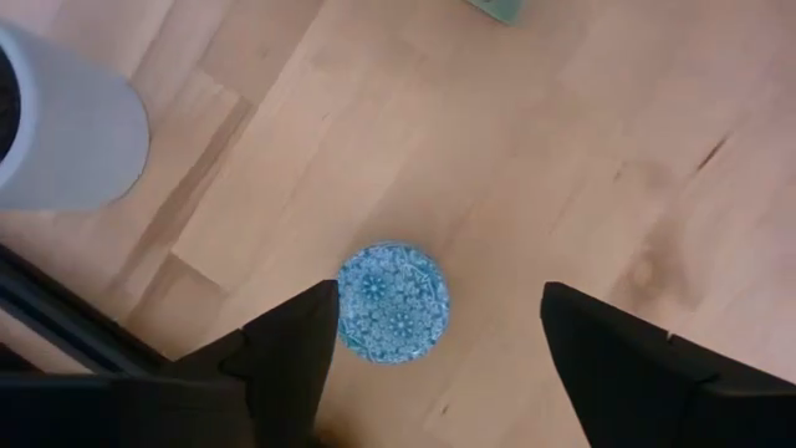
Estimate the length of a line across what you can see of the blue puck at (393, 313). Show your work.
Actual span ≈ 6.4 cm
Endpoints: (392, 241), (395, 363)
Span in the image = √((395 - 392)² + (363 - 241)²) = 122 px
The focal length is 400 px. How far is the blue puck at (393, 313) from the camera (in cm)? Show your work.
Distance from the camera = focal length × actual span / span in the image = 400 × 6.4 / 122 = 21.0 cm
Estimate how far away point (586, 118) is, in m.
0.234
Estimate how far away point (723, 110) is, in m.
0.230
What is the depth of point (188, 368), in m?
0.060
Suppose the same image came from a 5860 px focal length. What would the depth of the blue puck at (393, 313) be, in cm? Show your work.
Distance from the camera = focal length × actual span / span in the image = 5860 × 6.4 / 122 = 307.4 cm
